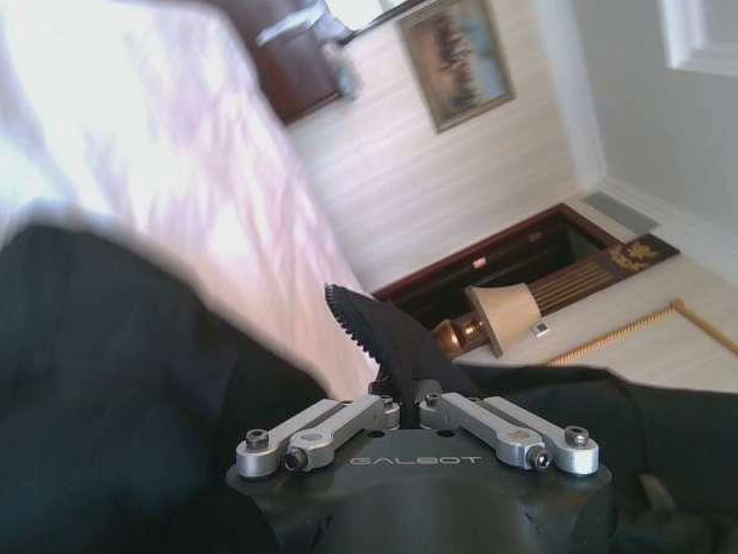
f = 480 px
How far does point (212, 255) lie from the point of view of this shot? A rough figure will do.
54 centimetres
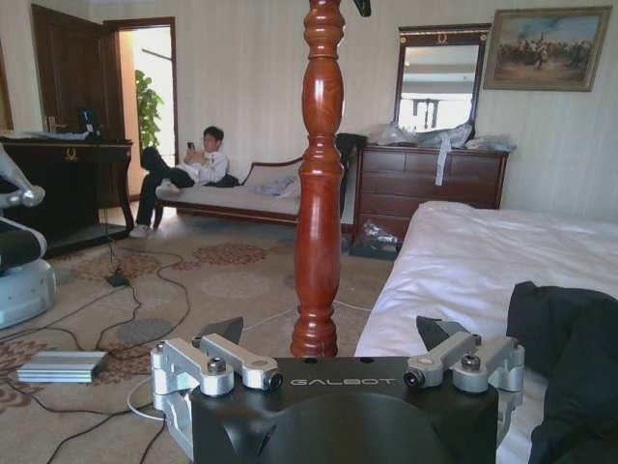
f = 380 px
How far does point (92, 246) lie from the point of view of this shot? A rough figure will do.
291 centimetres
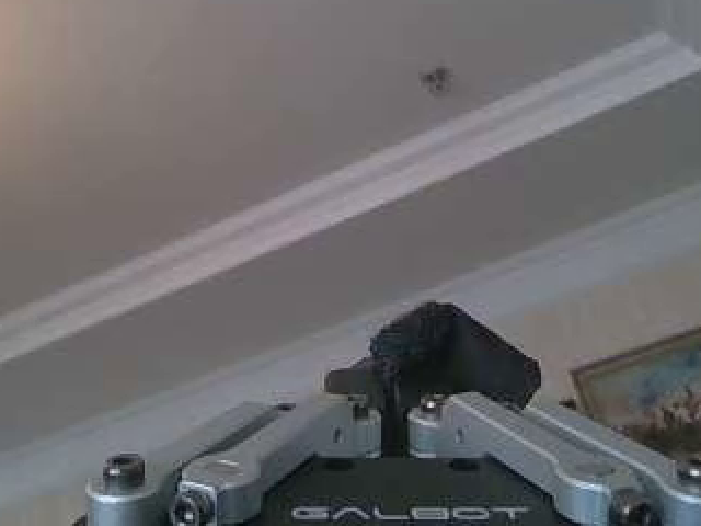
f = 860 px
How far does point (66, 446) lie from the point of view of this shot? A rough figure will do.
409 centimetres
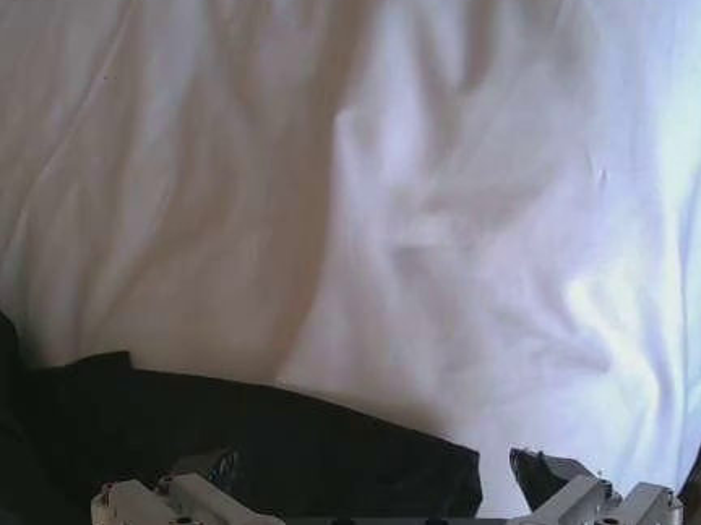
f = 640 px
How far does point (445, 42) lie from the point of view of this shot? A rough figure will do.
31 centimetres
